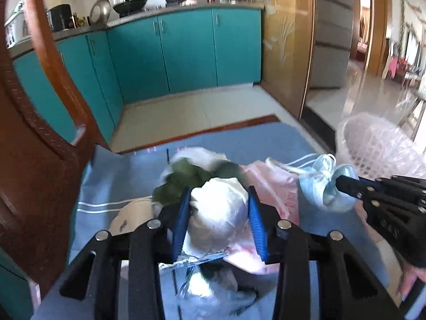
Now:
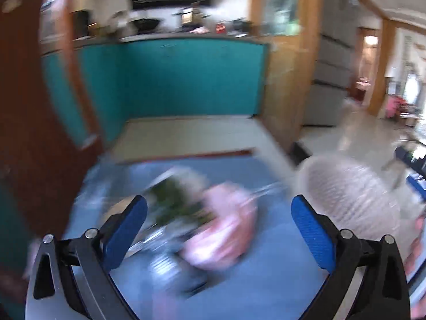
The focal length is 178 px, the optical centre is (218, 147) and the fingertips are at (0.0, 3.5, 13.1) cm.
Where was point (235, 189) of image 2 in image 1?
[269, 163]
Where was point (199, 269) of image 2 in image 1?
[243, 285]
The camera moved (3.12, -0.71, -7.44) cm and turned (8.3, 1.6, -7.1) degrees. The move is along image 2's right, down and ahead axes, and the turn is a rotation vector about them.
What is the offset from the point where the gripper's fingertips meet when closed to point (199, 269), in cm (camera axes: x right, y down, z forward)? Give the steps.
Match in image 1: (243, 285)
Lens distortion: noticeable, but triangulation still works here
With the camera's turn undone = (243, 285) rotated by (-8.3, -1.6, 7.1) degrees = (220, 334)
Parallax in y = 334 - 269 = 65 px
Pixels from centre = 334 - 147 = 187 px
Depth = (focal length × move down - pixels from centre × move ahead) / parallax = (178 × (-0.71) - 187 × (-7.44)) / 65 = (-126.38 - (-1391.28)) / 65 = 1264.9 / 65 = 19.5 cm
Right of the camera ≈ -2.5 cm
Down from the camera ≈ 16.3 cm
Offset = (right, down, depth) - fingertips = (-2.5, 16.3, 19.5) - (0.0, 3.5, 13.1) = (-2.5, 12.8, 6.4) cm
Between the fingers? no
